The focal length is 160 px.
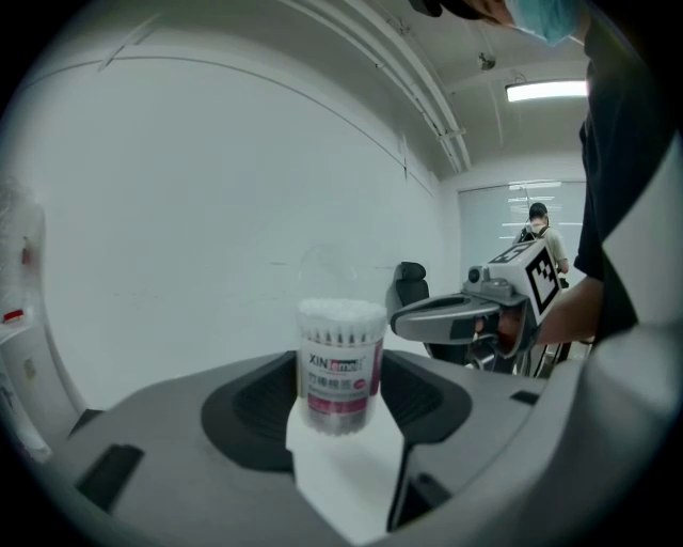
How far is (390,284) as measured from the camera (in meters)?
1.291

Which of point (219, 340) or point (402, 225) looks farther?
point (402, 225)

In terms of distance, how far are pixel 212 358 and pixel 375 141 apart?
1.835m

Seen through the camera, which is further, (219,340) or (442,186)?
(442,186)

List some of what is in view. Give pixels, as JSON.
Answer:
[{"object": "container", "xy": [338, 366]}]

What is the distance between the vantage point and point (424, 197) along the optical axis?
1815 mm

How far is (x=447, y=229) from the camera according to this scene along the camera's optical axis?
7.480 feet

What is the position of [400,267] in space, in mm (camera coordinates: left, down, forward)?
(-543, -53, 1393)

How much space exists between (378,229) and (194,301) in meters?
1.173

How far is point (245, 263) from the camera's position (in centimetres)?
61.3

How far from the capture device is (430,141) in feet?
7.474

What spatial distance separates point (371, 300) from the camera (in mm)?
1145

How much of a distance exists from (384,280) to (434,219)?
1545mm

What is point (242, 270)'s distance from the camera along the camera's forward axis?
605mm

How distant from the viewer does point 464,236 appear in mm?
2117

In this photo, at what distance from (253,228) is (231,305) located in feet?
1.096

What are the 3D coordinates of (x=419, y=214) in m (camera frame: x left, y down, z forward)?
(-0.926, -0.691, 1.699)

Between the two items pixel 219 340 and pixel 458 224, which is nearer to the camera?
pixel 219 340
